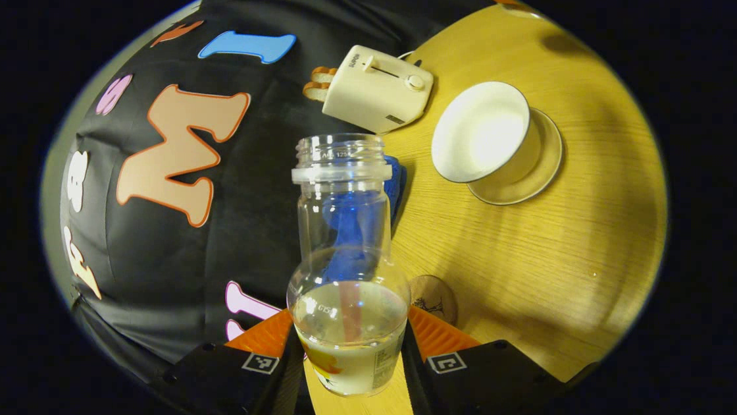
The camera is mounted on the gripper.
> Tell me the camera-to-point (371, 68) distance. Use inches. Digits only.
9.5
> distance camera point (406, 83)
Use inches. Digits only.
10.2
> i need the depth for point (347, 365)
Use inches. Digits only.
3.0
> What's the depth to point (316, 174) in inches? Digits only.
3.0
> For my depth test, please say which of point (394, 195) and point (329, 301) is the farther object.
point (394, 195)
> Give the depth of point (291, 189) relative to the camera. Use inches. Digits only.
18.0
